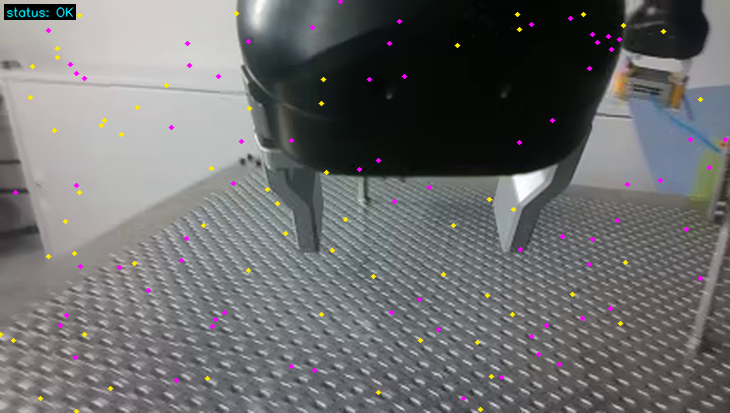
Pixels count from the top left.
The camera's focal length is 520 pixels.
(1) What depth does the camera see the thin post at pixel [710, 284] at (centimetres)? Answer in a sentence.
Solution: The thin post at pixel [710, 284] appears at a camera distance of 40.6 centimeters.
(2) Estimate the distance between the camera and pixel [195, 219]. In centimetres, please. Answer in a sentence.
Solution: By my estimate, pixel [195, 219] is 63.9 centimeters from the camera.
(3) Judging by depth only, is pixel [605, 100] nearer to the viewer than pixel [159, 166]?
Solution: yes
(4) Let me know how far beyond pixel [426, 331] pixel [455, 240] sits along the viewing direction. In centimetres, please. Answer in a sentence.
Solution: The distance from the camera to pixel [455, 240] minus the distance to pixel [426, 331] comes out to 17.1 centimeters.
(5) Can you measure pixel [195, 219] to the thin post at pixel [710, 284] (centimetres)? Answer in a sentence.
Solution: The vector from pixel [195, 219] to the thin post at pixel [710, 284] has a length of 53.3 centimeters.
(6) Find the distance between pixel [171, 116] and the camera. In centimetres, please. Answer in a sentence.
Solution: Along the camera's viewing axis, pixel [171, 116] is 142.4 centimeters out.
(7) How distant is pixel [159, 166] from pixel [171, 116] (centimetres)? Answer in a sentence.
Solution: From pixel [171, 116] to pixel [159, 166] it is 15.8 centimeters.
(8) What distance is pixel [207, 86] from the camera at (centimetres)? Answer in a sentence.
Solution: In camera coordinates, pixel [207, 86] has a depth of 138.2 centimeters.
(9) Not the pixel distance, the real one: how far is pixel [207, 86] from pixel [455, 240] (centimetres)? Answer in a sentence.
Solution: Measured in 3D, the distance from pixel [207, 86] to pixel [455, 240] is 101.6 centimeters.
